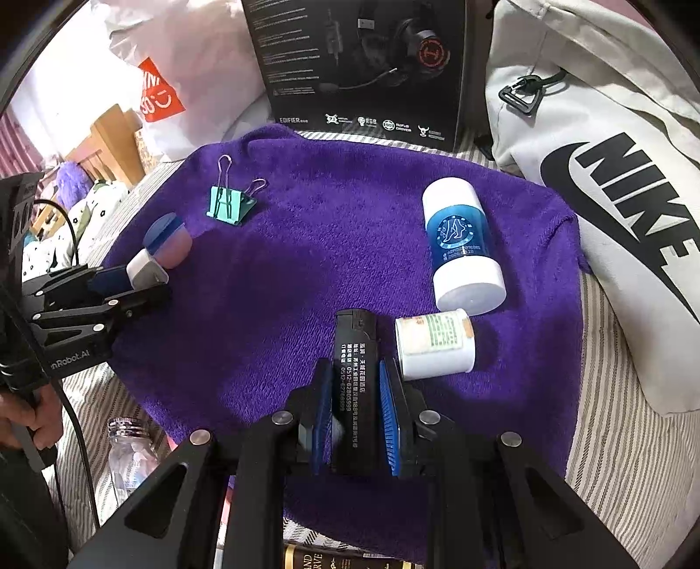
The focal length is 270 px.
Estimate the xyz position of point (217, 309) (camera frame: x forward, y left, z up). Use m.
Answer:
(0.154, 0.088, -0.008)

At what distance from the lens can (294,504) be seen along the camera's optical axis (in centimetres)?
9.1

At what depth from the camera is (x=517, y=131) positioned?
14.8cm

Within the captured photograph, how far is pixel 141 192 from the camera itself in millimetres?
271

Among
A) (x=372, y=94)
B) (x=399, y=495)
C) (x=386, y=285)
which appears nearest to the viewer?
(x=399, y=495)

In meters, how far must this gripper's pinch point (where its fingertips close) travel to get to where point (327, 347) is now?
0.02

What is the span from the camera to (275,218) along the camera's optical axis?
186 millimetres

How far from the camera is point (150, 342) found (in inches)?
5.83

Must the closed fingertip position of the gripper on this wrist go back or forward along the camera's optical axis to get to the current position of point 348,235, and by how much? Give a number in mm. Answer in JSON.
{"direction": "forward", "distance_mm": 39}

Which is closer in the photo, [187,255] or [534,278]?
[534,278]

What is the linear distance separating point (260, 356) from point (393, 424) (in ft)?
0.29

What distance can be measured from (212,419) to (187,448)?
77 millimetres

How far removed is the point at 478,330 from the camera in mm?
129

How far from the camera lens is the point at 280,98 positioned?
229 millimetres

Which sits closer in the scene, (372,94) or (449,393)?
(449,393)

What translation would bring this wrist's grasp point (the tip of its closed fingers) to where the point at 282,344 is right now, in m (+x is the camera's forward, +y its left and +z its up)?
(0.010, 0.040, 0.012)

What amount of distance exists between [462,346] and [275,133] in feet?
0.74

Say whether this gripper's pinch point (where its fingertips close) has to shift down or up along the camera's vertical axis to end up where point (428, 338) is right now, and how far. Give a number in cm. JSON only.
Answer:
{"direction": "up", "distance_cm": 2.0}

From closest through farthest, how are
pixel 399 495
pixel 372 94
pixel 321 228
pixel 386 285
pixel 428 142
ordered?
pixel 399 495
pixel 386 285
pixel 321 228
pixel 372 94
pixel 428 142

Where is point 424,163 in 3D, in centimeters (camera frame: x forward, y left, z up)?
(15.7, -4.5, 8.8)

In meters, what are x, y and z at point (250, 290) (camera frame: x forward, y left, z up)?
(0.158, 0.066, 0.004)

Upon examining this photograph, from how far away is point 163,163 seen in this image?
0.994 ft

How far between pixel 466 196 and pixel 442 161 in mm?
39

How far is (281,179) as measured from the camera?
0.20 metres

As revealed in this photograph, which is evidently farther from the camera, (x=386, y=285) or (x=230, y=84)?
(x=230, y=84)

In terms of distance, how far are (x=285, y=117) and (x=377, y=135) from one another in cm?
11.4

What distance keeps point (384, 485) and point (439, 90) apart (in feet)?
0.89
